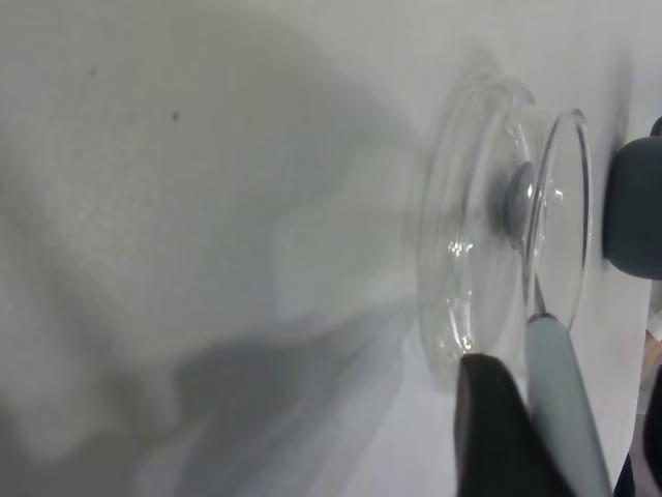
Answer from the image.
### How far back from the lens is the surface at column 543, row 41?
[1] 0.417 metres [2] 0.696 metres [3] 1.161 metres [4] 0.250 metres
4

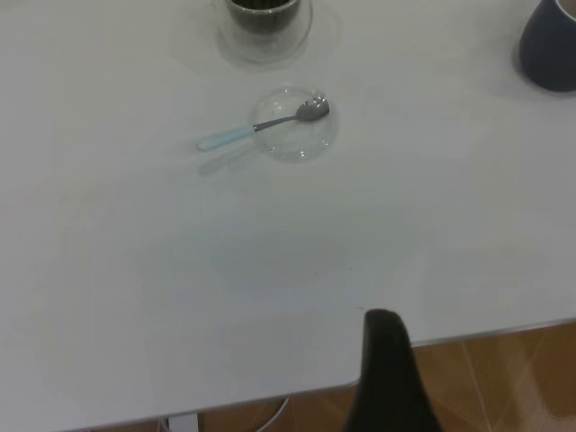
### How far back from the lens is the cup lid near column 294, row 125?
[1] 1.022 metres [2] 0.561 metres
2

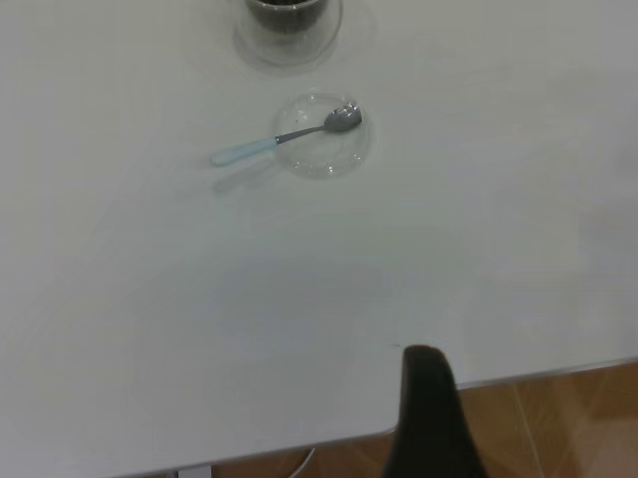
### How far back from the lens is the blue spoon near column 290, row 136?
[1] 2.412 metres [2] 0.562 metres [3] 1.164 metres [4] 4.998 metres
2

